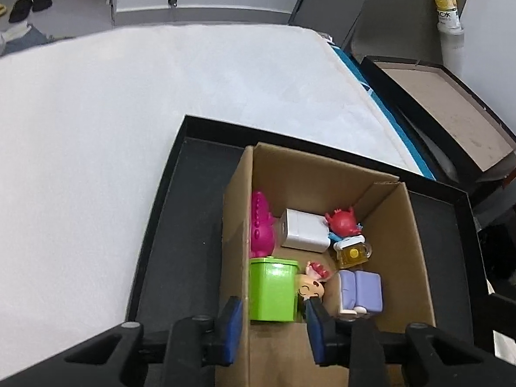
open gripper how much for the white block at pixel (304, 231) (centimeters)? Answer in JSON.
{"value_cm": 4.8}
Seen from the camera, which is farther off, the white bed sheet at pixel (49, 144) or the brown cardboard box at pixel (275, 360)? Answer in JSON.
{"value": "white bed sheet"}
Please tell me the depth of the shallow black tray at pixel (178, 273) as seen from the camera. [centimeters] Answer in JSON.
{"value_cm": 28.6}
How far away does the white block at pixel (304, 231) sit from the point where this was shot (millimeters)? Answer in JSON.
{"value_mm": 313}
